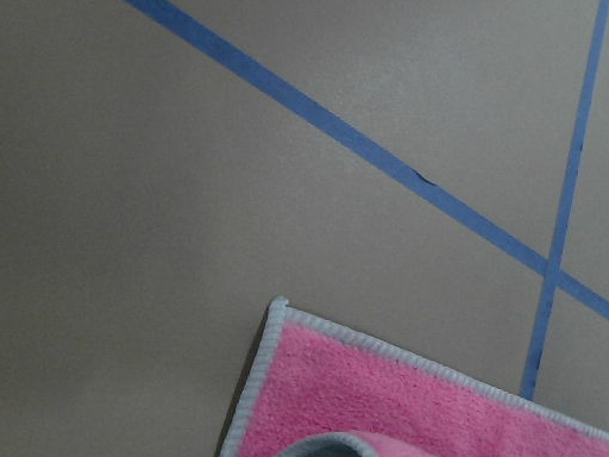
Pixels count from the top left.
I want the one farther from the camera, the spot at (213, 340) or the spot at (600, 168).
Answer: the spot at (600, 168)
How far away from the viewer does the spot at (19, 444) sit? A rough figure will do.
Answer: 172 mm
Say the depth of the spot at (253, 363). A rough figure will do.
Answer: 205 mm
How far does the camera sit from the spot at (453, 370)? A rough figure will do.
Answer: 247 mm
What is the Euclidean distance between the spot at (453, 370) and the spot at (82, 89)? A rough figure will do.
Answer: 189 mm
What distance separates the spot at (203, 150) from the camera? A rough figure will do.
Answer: 209 mm
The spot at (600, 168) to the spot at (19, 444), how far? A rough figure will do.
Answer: 322 mm
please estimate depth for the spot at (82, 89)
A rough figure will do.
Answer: 191 mm
